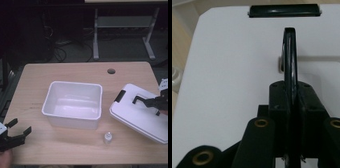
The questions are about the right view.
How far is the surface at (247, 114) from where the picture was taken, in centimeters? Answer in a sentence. In camera coordinates, the surface at (247, 114) has a depth of 15.3 centimeters.
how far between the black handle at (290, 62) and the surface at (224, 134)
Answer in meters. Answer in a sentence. The distance from the black handle at (290, 62) to the surface at (224, 134) is 0.083 meters.
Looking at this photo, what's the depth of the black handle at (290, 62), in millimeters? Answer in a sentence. In camera coordinates, the black handle at (290, 62) has a depth of 101 millimeters.
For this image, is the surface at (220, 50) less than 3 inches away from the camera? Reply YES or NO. NO
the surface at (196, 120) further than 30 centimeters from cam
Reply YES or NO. NO
